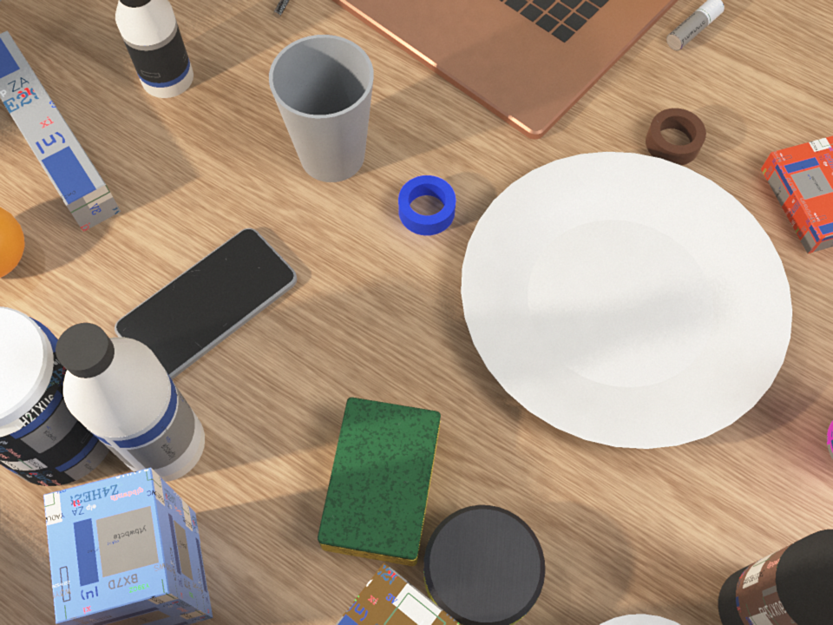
The roll of tape at <430, 189> is approximately 2 inches in width.
The 3D distance between the box at <125, 554> and the battery at <694, 23> comes to 27 inches.
